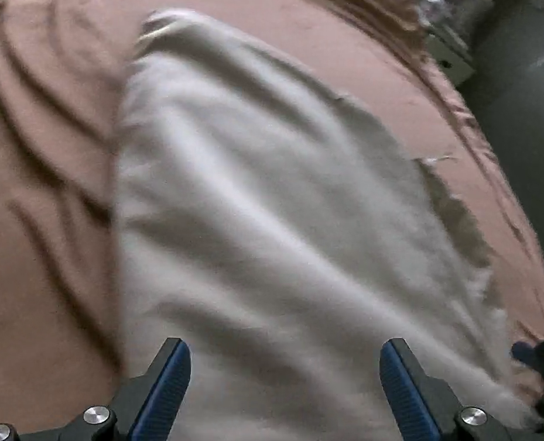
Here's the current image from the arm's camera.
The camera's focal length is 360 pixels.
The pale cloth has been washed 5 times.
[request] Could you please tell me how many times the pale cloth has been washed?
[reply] The pale cloth has been washed 5 times.
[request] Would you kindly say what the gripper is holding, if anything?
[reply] It doesn't appear to hold anything.
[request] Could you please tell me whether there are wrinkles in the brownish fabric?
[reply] Yes, there are.
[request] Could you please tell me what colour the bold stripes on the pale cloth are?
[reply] It has no stripes; it's plain.
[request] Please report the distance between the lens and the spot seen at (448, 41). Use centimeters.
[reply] 128.2 cm
